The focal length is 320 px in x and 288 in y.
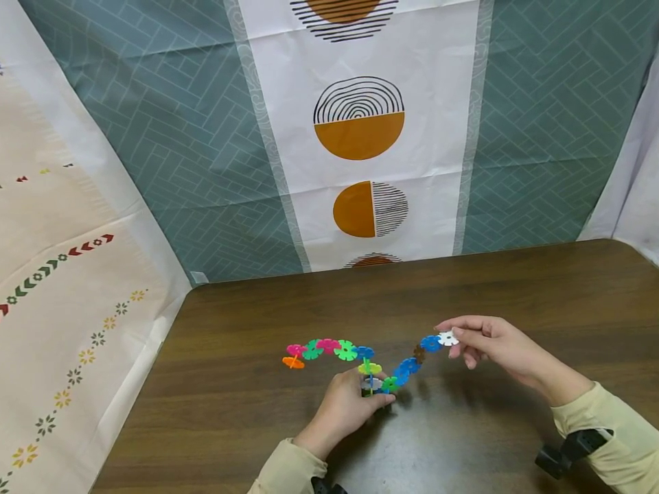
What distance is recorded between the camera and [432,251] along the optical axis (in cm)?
73.2

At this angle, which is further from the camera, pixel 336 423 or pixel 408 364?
pixel 408 364

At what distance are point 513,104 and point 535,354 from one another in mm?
427

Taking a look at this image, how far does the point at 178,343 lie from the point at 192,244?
0.231m

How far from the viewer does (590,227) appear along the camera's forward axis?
0.672 meters

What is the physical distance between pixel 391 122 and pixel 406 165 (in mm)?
91

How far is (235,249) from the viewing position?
71.4 centimetres

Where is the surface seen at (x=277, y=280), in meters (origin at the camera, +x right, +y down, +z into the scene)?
(-0.125, 0.090, 0.783)

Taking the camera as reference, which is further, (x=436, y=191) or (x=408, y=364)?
(x=436, y=191)

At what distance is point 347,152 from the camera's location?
58.4 centimetres

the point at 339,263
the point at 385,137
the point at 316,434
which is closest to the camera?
the point at 316,434

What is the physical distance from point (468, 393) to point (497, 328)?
15.0 centimetres

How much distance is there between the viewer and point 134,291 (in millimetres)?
665

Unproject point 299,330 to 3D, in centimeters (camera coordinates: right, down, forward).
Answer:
(-5.9, 18.7, 65.0)

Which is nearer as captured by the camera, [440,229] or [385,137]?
[385,137]

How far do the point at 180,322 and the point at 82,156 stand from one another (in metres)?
0.404

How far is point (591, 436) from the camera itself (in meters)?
0.333

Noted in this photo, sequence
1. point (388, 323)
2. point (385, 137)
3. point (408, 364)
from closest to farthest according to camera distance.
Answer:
1. point (408, 364)
2. point (385, 137)
3. point (388, 323)

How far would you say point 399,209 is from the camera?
0.659 m

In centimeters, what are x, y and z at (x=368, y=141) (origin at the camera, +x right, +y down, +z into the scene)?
(6.9, -20.7, 57.0)

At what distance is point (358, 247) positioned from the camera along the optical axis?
72.1cm

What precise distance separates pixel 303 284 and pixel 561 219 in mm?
574

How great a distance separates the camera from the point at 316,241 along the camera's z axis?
702 millimetres
